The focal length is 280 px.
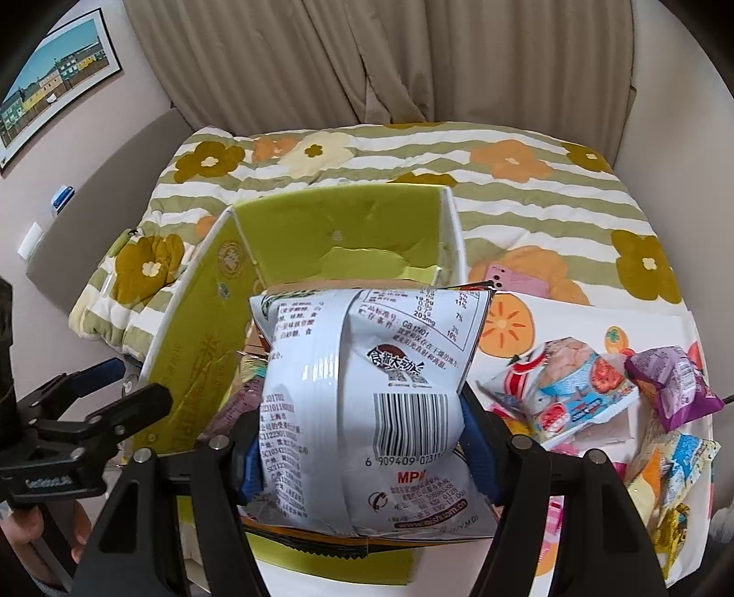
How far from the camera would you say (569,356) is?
16.1 cm

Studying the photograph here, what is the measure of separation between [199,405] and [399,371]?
22.1 cm

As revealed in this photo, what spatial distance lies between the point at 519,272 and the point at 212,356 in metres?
0.517

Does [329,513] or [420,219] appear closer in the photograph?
[329,513]

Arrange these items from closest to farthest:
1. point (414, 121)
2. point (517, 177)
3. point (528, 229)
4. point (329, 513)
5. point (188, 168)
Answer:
1. point (329, 513)
2. point (528, 229)
3. point (517, 177)
4. point (188, 168)
5. point (414, 121)

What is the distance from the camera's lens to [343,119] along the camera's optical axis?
0.957 metres

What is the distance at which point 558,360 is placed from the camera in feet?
0.541

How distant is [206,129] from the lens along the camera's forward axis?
0.830m

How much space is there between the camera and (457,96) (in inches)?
31.03

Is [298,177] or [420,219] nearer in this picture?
[420,219]

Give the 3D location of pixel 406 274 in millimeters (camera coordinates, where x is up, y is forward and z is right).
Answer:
(41, 288, 41)

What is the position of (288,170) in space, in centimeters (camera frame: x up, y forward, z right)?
(44.8, 77.3, -24.5)

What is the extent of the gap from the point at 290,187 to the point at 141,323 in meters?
0.556

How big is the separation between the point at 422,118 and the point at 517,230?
26.10 inches

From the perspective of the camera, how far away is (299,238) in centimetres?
28.3

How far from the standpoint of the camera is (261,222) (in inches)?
10.54

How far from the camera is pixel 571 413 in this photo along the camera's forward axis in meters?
0.141
